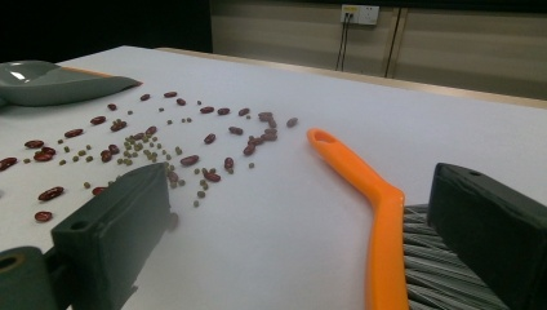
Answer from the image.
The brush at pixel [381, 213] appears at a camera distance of 180 millimeters.
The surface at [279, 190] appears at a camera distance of 213 millimeters.
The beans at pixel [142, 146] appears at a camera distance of 267 millimeters.
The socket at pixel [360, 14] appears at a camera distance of 1303 millimeters.
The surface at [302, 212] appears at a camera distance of 193 millimeters.
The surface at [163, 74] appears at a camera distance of 453 millimeters.
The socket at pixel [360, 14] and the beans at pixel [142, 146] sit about 1331 millimeters from each other.
